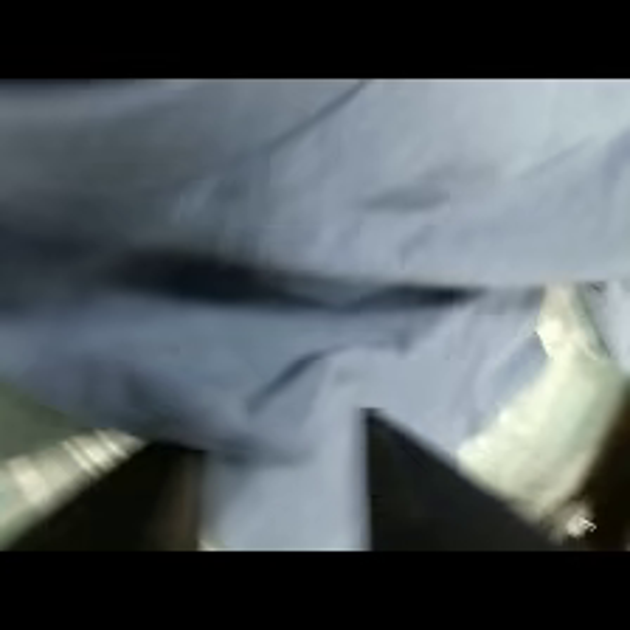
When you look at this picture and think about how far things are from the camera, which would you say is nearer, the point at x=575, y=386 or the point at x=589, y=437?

point at x=575, y=386

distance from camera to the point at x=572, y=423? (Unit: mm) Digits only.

416

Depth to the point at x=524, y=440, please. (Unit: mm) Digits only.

368

